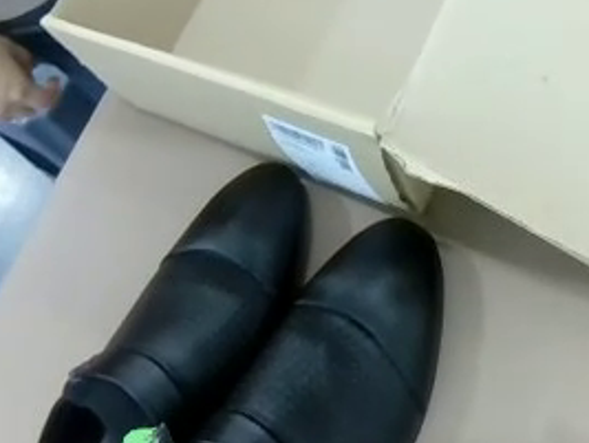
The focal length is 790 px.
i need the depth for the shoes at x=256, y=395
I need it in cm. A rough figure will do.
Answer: about 38 cm
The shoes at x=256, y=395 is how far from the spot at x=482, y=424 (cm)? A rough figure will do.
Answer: about 12 cm
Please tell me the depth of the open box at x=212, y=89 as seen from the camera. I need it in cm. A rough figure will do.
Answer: about 40 cm
